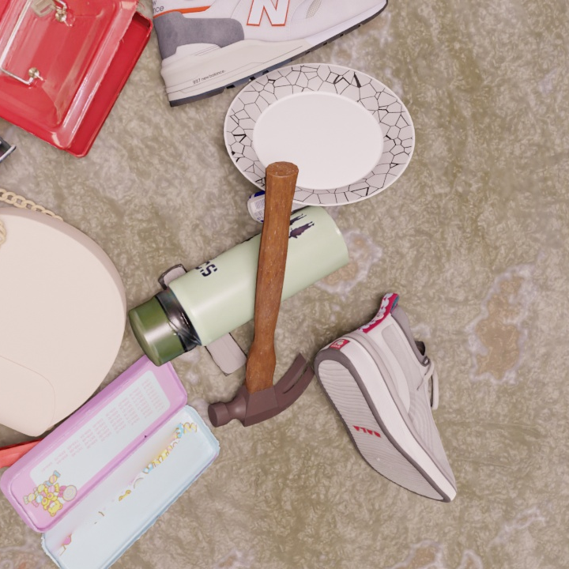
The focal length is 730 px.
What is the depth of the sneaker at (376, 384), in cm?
82.0
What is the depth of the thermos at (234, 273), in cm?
75.3
